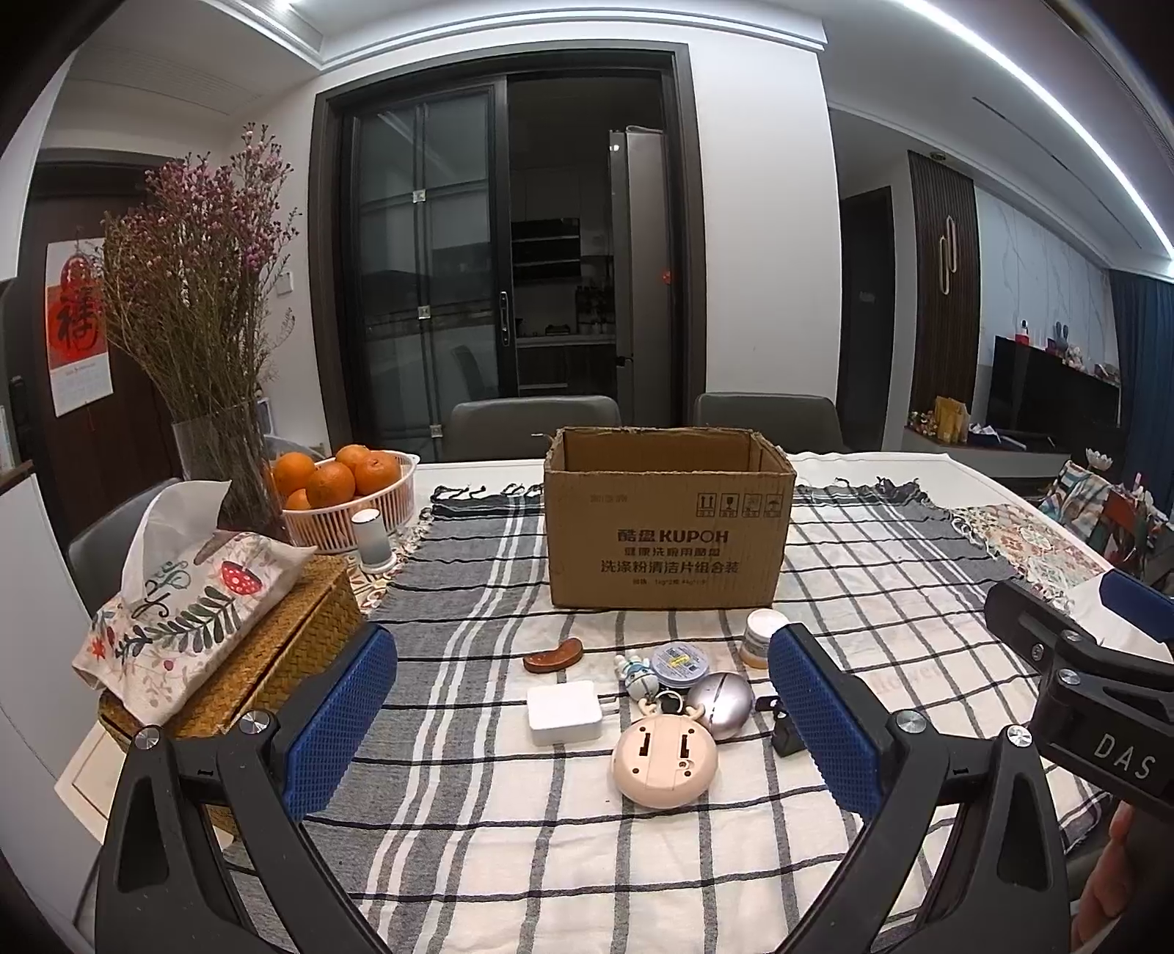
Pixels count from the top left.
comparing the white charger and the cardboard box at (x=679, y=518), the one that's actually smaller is the white charger.
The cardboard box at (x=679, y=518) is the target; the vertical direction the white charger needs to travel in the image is up.
